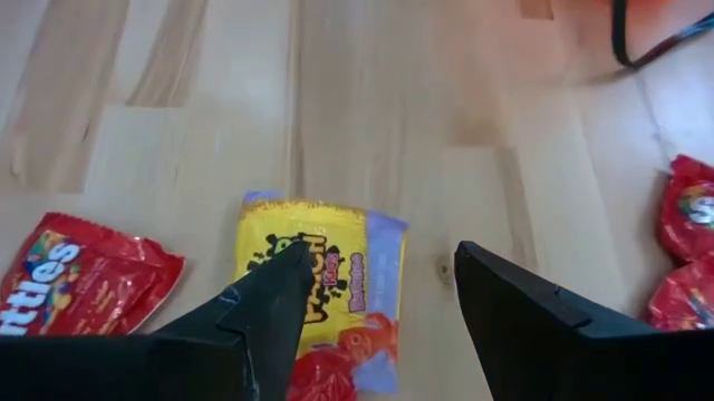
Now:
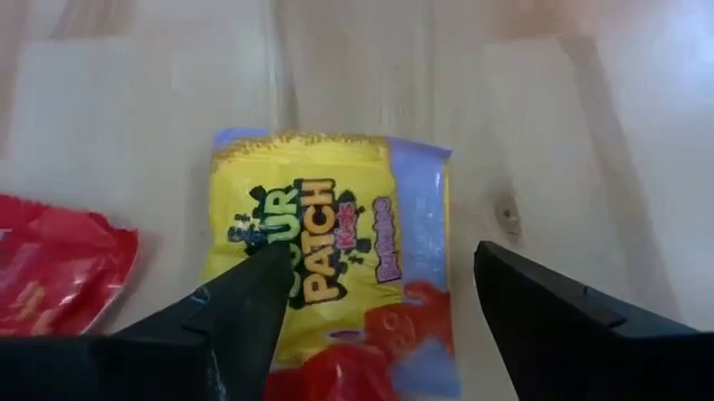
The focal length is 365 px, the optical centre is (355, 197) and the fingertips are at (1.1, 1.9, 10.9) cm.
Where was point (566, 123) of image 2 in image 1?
[490, 210]
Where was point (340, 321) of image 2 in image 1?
[321, 336]
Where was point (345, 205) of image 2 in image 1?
[331, 255]
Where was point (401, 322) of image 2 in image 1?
[362, 340]
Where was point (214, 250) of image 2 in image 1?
[236, 276]
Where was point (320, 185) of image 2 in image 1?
[316, 239]
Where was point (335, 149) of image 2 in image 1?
[328, 213]
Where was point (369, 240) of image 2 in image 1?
[346, 281]
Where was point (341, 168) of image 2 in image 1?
[331, 228]
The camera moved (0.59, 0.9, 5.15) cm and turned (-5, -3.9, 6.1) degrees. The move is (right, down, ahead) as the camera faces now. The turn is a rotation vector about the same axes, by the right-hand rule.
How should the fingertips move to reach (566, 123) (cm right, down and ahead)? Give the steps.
Match in image 1: (490, 210)
Lens distortion: small
With the camera's turn undone = (490, 210) rotated by (5, 3.9, -6.1) degrees = (518, 162)
Shift in x = 518 - 566 = -48 px
Pixels from centre = 518 - 355 = 163 px
Depth = (focal length · move right - pixels from centre · move ahead) / shift = (365 · 0.59 - 163 · 5.15) / (-48) = (215.35 - 839.45) / (-48) = -624.1 / (-48) = 13.0 cm
Right of the camera = (x - centre x) · depth / focal length = (566 - 355) · 13.0 / 365 = 7.5 cm
Down from the camera = (y - centre y) · depth / focal length = (123 - 197) · 13.0 / 365 = -2.6 cm
From the fingertips = (right, down, depth) - fingertips = (7.5, -2.6, 13.0) - (1.1, 1.9, 10.9) = (6.4, -4.5, 2.1) cm
Between the fingers? no
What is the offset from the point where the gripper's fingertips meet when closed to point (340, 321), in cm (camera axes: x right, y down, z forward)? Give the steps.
Match in image 1: (321, 336)
Lens distortion: small
With the camera's turn undone = (321, 336) rotated by (5, 3.9, -6.1) degrees = (359, 302)
Shift in x = 359 - 340 = 19 px
Pixels from centre = 359 - 355 = 4 px
Depth = (focal length · move right - pixels from centre · move ahead) / shift = (365 · 0.59 - 4 · 5.15) / 19 = (215.35 - 20.6) / 19 = 194.75 / 19 = 10.2 cm
Right of the camera = (x - centre x) · depth / focal length = (340 - 355) · 10.2 / 365 = -0.4 cm
Down from the camera = (y - centre y) · depth / focal length = (321 - 197) · 10.2 / 365 = 3.5 cm
From the fingertips = (right, down, depth) - fingertips = (-0.4, 3.5, 10.2) - (1.1, 1.9, 10.9) = (-1.5, 1.6, -0.7) cm
Between the fingers? maybe
